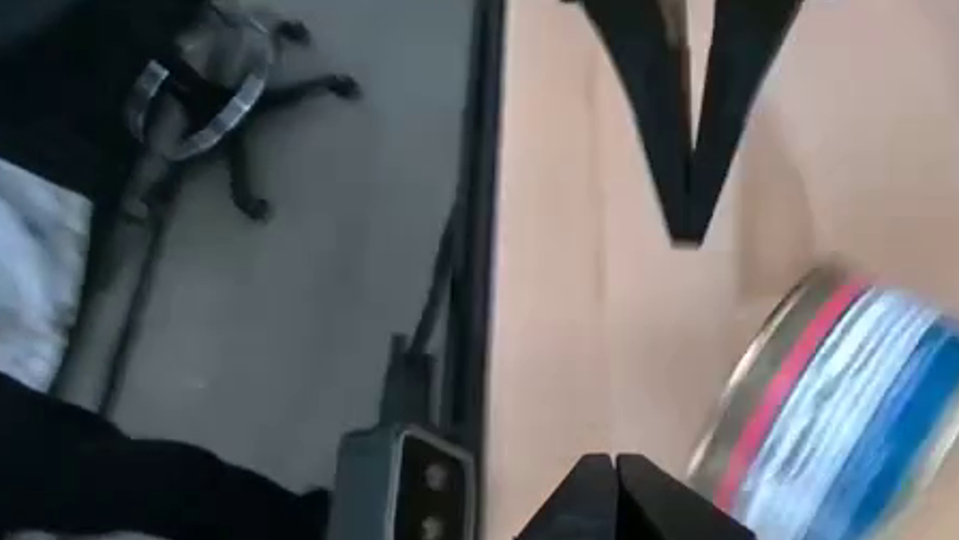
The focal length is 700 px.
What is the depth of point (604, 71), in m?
0.331
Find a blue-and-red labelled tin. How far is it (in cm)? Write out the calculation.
Location: (863, 369)
Edges: (745, 354), (930, 477)
Size in pixels = √((930 − 745)² + (477 − 354)²) = 222 px
Real size ≈ 4.6 cm
Depth = focal length × real size ÷ size in pixels = 700 × 4.6 ÷ 222 = 14.5 cm
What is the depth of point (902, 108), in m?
0.262
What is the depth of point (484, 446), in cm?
27.2
